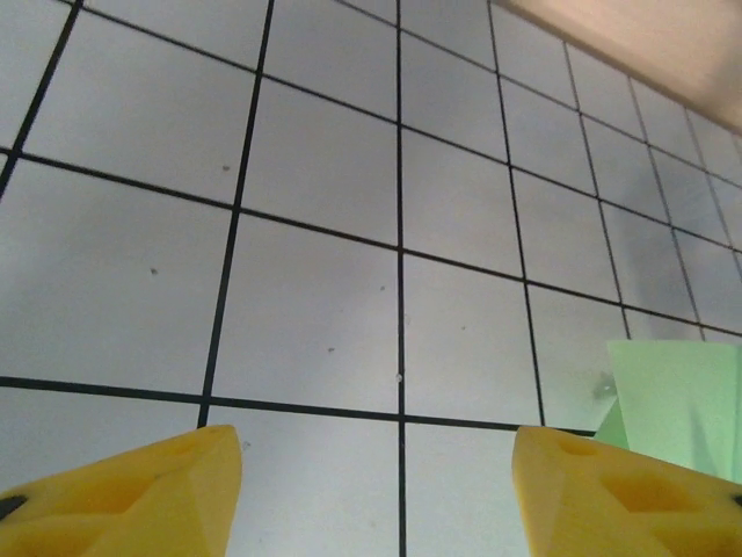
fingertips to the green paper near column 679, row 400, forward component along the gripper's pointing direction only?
The green paper near column 679, row 400: 13.5 cm.
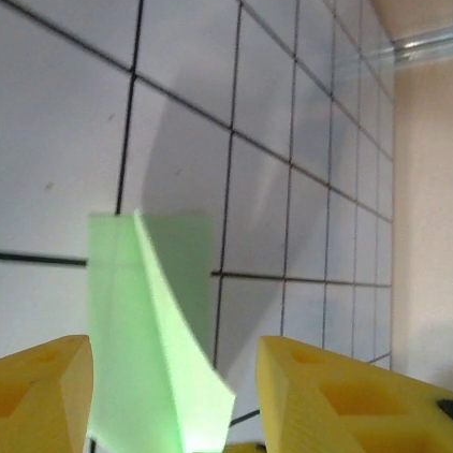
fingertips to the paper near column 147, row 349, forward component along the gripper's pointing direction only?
The paper near column 147, row 349: 9.9 cm.
